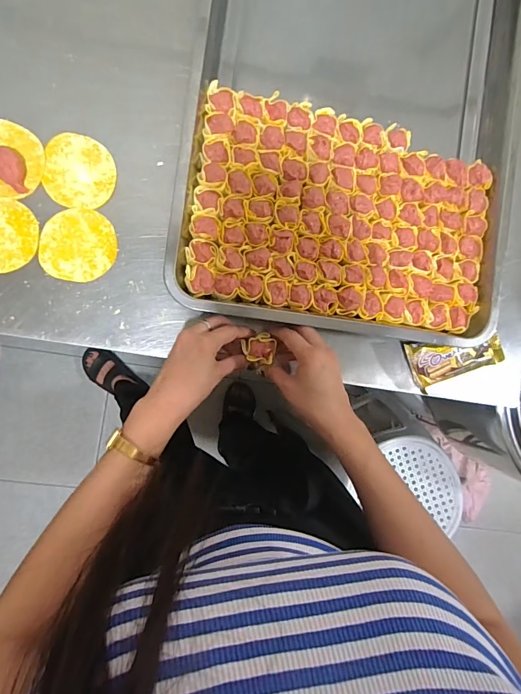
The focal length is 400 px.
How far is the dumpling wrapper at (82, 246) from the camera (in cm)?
45.9
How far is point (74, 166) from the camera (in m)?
0.457
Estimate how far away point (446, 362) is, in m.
0.488
